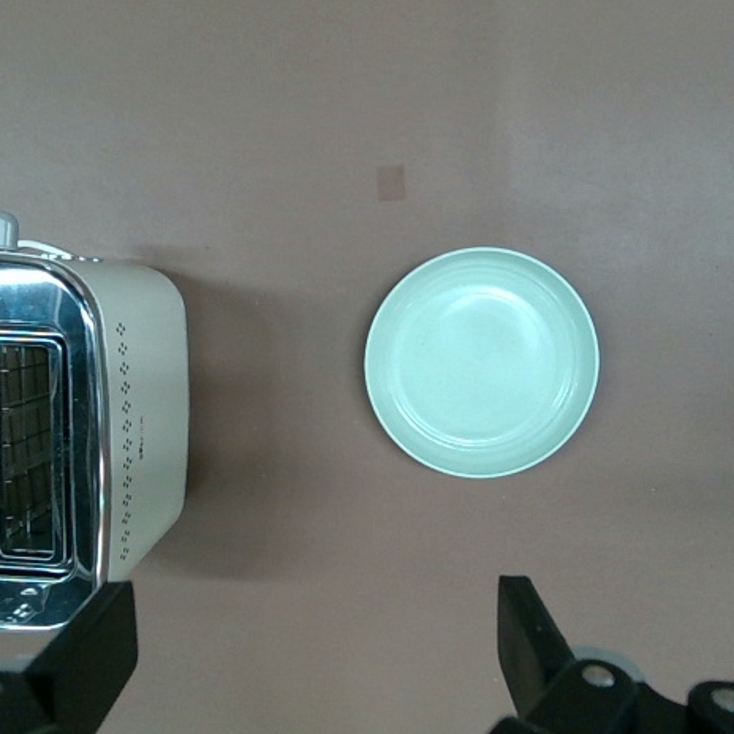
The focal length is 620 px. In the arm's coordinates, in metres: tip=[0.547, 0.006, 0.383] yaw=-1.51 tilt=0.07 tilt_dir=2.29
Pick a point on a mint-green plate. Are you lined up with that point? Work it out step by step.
Mint-green plate: pixel (481, 363)
Where the gripper would land: (373, 375)
Gap right in the image ≈ 0.096 m
Gap up in the image ≈ 0.007 m
Image right, in the arm's axes = (cos(yaw), sin(yaw)) = (cos(-1.51), sin(-1.51)) = (0.061, -0.998)
Image up, in the arm's axes = (-sin(yaw), cos(yaw)) = (0.998, 0.061)
Move = gap right * image right + gap up * image up = 0.096 * (0.061, -0.998) + 0.007 * (0.998, 0.061) = (0.013, -0.095) m
New position = tip + move = (0.547, 0.006) + (0.013, -0.095) = (0.560, -0.089) m
Distance to move = sqrt(0.013^2 + (-0.095)^2) = 0.096 m
Lined up (within 0.02 m)? 0.096 >= 0.02, so no
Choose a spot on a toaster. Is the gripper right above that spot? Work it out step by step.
Toaster: pixel (135, 404)
Where the gripper would land: (373, 375)
Gap right in the image ≈ -0.162 m
Gap up in the image ≈ 0.000 m
Image right, in the arm's axes = (cos(yaw), sin(yaw)) = (cos(-1.51), sin(-1.51)) = (0.061, -0.998)
Image up, in the arm's axes = (-sin(yaw), cos(yaw)) = (0.998, 0.061)
Move = gap right * image right + gap up * image up = -0.162 * (0.061, -0.998) + 0.000 * (0.998, 0.061) = (-0.010, 0.162) m
New position = tip + move = (0.547, 0.006) + (-0.010, 0.162) = (0.537, 0.168) m
Distance to move = sqrt((-0.010)^2 + 0.162^2) = 0.162 m
Lined up (within 0.02 m)? 0.162 >= 0.02, so no
